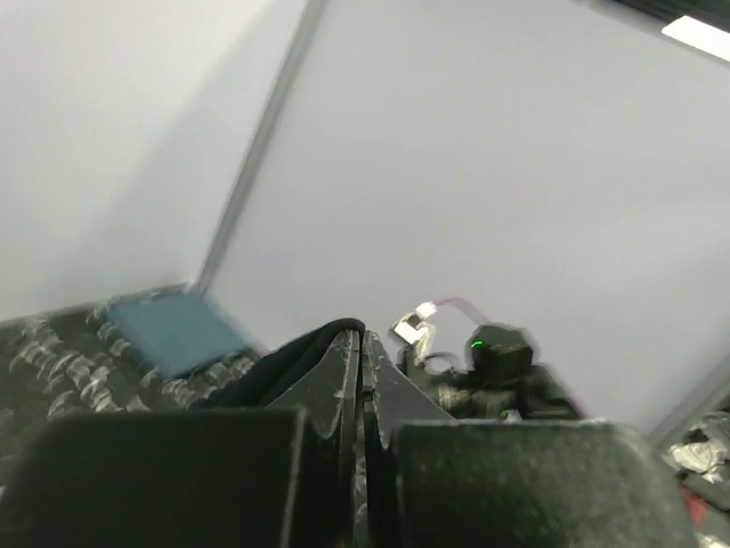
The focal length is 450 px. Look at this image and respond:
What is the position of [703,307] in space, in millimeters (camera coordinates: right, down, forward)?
(572, 50, 748)

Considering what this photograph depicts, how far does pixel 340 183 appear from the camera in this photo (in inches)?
39.00

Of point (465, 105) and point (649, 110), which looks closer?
point (649, 110)

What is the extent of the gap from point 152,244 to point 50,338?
28.2 centimetres

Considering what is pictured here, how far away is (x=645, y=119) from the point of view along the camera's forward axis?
739 mm

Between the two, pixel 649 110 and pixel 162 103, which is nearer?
pixel 649 110

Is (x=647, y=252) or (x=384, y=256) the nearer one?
(x=647, y=252)

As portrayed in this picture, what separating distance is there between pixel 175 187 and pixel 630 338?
0.955 m

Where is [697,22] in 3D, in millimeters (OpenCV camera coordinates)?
(521, -402, 694)

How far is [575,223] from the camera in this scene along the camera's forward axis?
2.652 feet

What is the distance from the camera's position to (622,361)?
0.811m

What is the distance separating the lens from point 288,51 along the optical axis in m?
0.993

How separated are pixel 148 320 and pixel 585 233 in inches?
35.27

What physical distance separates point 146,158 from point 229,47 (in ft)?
0.884

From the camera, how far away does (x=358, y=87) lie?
0.943 metres

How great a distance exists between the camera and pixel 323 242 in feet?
3.375

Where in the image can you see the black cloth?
[280,360]

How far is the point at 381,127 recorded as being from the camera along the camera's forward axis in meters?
0.933
